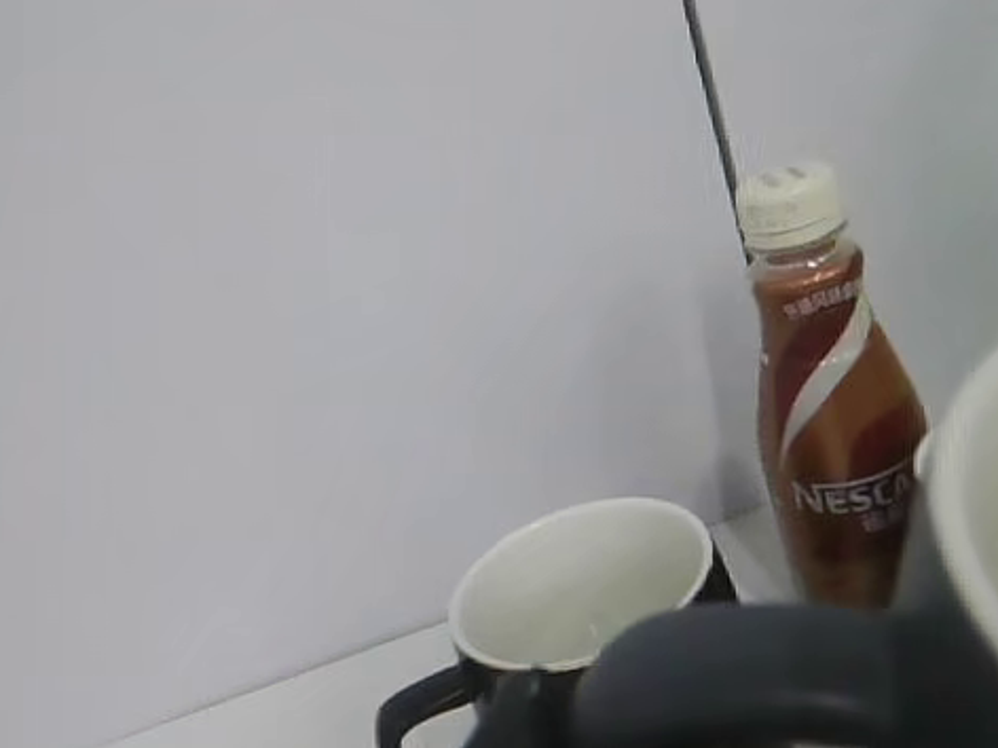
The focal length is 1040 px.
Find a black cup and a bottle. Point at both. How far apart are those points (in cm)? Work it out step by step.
Black cup: at (595, 569), depth ~ 33.4 cm
Bottle: at (840, 410), depth ~ 33.6 cm
Gap across the image ~ 9.4 cm
Depth gap = 33.6 - 33.4 = 0.2 cm
Distance = sqrt(gap across the image**2 + depth gap**2) = sqrt(9.4**2 + 0.2**2) = 9.4 cm
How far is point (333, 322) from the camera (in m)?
0.406
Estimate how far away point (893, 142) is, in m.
0.417
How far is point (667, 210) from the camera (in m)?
0.412
